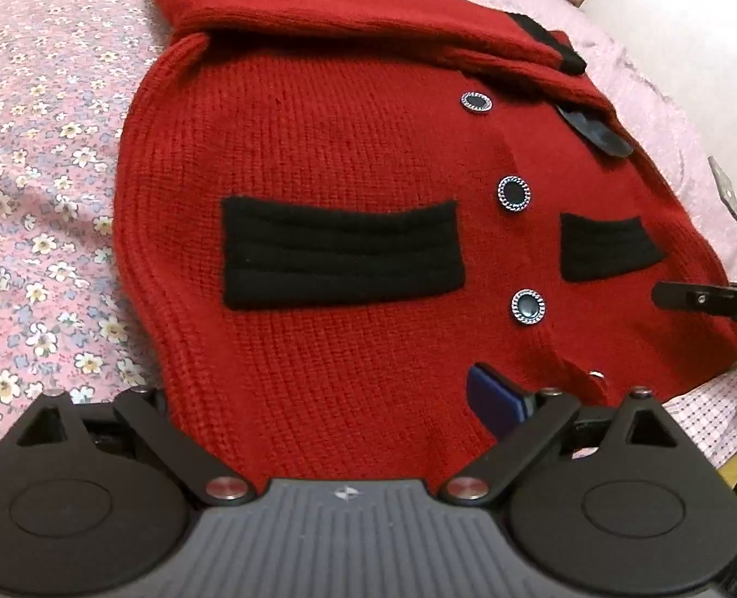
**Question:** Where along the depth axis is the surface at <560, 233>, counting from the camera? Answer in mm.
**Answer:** roughly 238 mm

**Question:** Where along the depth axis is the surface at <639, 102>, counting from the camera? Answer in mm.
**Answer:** roughly 448 mm

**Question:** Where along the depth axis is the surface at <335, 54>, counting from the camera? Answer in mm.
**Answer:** roughly 216 mm

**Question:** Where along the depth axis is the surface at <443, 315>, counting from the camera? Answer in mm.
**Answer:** roughly 193 mm

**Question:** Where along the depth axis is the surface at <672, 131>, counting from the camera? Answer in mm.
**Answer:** roughly 457 mm

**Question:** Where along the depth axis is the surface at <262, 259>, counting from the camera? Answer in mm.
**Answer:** roughly 157 mm

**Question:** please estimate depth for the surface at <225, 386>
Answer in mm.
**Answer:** roughly 126 mm

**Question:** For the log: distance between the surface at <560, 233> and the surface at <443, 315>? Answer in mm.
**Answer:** roughly 110 mm

